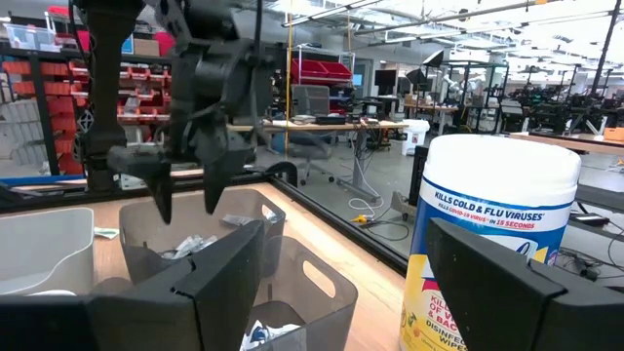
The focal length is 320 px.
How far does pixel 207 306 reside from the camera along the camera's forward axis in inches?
2.48

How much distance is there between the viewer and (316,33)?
5.017 m

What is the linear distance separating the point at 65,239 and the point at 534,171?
0.524m

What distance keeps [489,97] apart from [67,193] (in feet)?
17.144

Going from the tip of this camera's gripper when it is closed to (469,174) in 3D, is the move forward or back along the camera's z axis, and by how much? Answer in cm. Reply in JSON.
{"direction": "forward", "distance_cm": 10.8}

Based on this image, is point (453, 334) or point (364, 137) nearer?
point (453, 334)

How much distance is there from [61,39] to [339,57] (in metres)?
3.590

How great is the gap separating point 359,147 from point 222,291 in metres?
3.215

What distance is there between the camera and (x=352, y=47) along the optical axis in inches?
200.81

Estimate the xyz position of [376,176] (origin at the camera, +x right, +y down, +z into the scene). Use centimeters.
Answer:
(73.0, 0.0, 361.5)

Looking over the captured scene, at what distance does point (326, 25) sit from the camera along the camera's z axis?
5.001 metres

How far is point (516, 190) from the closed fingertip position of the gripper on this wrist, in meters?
0.156

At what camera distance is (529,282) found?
0.203ft

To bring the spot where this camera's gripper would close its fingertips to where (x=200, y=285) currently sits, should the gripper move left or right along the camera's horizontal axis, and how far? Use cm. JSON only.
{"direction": "left", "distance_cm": 3.3}

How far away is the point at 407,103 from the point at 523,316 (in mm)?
5069

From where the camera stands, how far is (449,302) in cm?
9.0

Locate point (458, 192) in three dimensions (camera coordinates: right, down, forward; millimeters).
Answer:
(104, 11, 224)

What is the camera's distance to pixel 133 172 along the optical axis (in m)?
0.326

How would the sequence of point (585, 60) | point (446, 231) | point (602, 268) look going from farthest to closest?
point (585, 60) → point (602, 268) → point (446, 231)

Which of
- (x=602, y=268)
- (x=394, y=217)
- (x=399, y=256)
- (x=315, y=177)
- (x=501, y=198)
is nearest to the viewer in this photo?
(x=501, y=198)

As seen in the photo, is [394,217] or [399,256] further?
[394,217]

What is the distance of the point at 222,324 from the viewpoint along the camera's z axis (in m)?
0.071

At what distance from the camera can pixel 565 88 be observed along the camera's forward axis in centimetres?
451.0

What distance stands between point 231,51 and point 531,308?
1.069ft

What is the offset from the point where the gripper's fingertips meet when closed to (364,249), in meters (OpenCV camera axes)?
(0.071, 0.097, 0.395)

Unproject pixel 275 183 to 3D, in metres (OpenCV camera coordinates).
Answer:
(-0.091, 0.016, 0.760)

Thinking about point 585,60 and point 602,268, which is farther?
point 585,60
